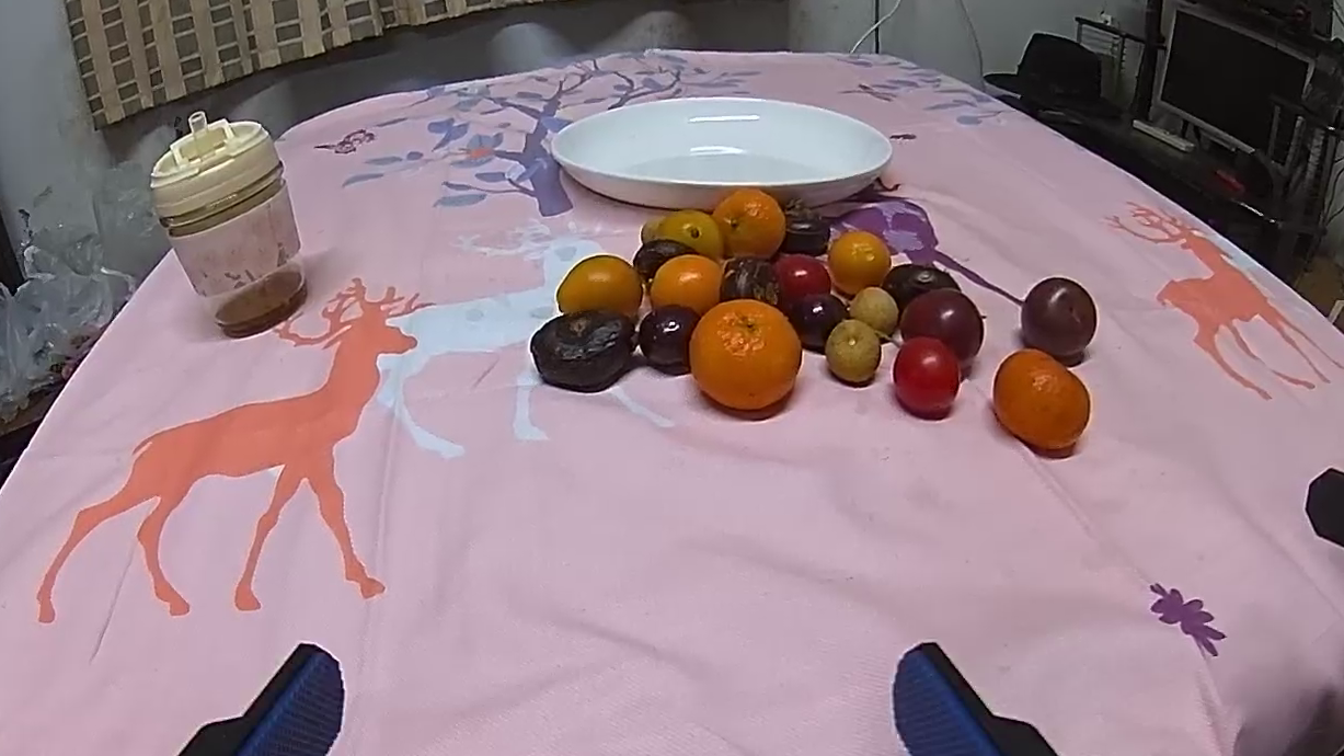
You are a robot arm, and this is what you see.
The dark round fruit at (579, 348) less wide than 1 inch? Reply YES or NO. NO
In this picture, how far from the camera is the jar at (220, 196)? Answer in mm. 303
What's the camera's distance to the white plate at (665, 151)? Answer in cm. 51.0
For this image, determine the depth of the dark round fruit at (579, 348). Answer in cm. 28.0
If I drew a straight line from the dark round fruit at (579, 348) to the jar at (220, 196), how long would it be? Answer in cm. 22.5
